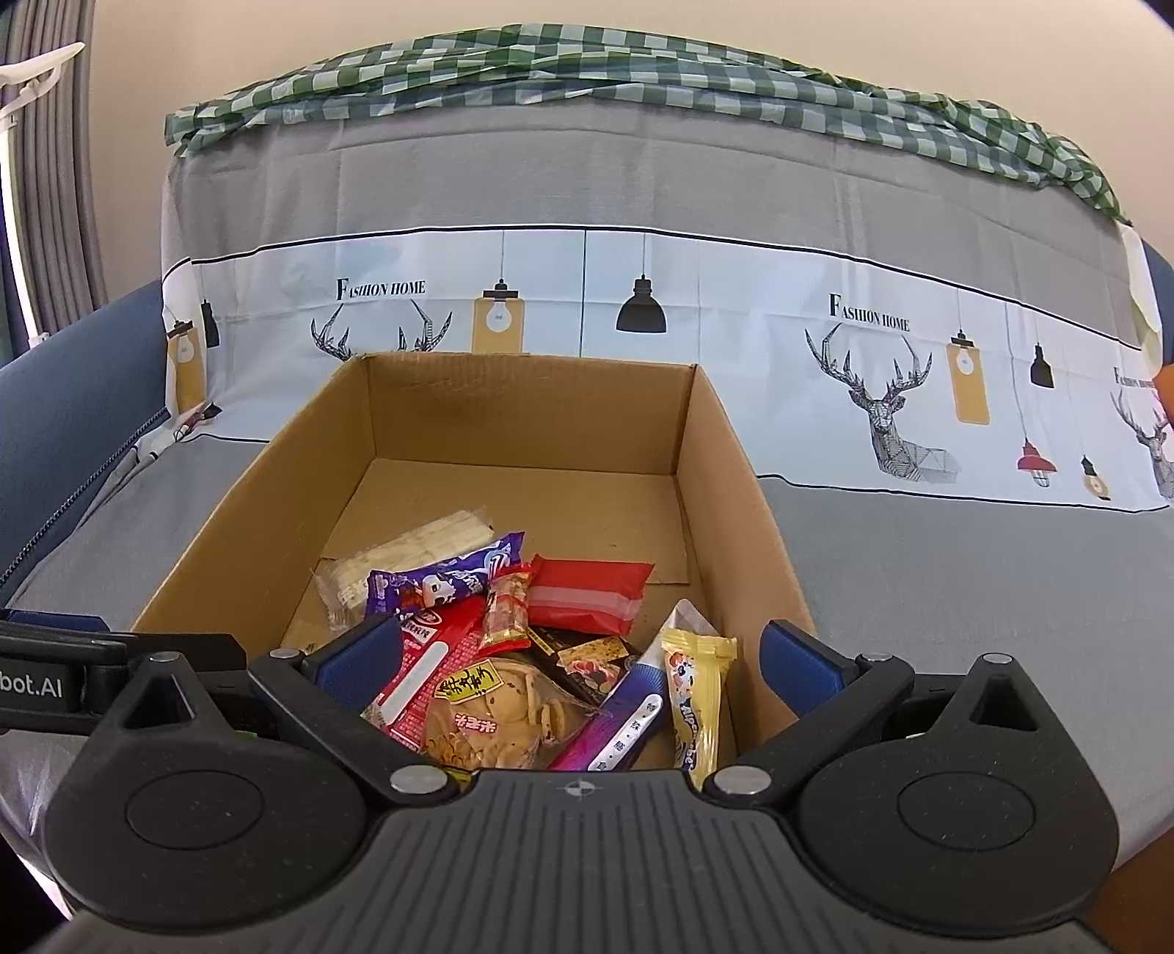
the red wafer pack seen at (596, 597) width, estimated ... 6.3 cm
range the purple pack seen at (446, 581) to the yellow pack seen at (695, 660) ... 14.4 cm
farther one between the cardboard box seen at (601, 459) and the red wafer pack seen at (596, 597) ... the cardboard box
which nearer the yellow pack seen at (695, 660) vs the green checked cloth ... the yellow pack
